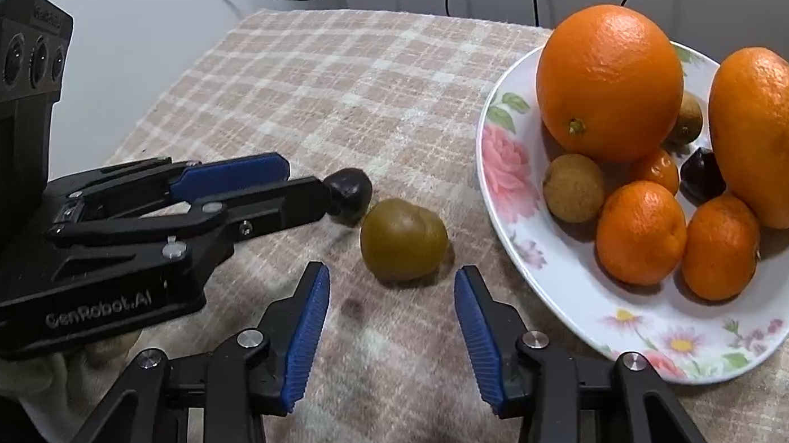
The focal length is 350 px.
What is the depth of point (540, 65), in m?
0.13
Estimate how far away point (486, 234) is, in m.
0.14
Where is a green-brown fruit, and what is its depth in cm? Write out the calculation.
Position in the image: (403, 237)
Opposite edges: (360, 240), (447, 240)
Span in the image = 447 − 360 = 87 px
Actual span ≈ 3.4 cm
Depth = focal length × actual span / span in the image = 350 × 3.4 / 87 = 13.7 cm
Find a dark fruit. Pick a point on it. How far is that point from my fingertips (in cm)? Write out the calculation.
Where the fingertips would meet: at (391, 281), depth ≈ 12.9 cm
Dark fruit: at (350, 186), depth ≈ 15.6 cm
Ahead = object depth − fingertip depth = 15.6 − 12.9 = 2.7 cm
Right of the fingertips ≈ -1.8 cm
Down from the fingertips ≈ -3.6 cm
Total distance = √(ahead² + right² + down²) = √(2.7² + (-1.8)² + (-3.6)²) = 4.8 cm
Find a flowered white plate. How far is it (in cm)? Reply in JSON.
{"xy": [622, 318], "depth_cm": 8.6}
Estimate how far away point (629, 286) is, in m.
0.10
